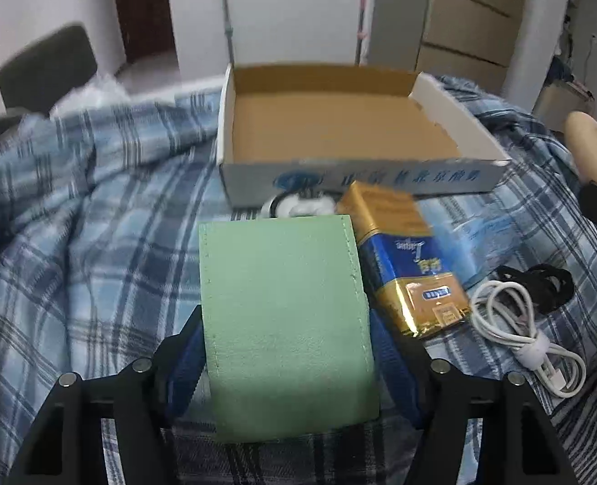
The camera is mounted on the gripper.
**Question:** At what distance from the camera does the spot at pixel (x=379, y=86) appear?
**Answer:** 301 millimeters

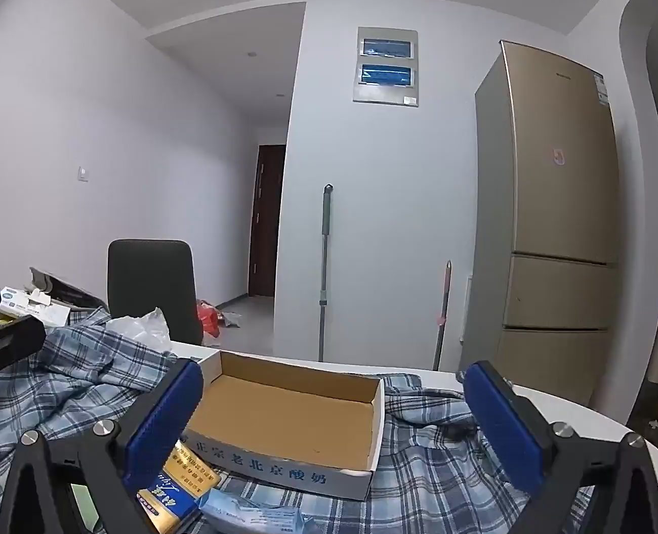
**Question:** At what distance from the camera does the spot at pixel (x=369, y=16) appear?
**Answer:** 1334 millimeters

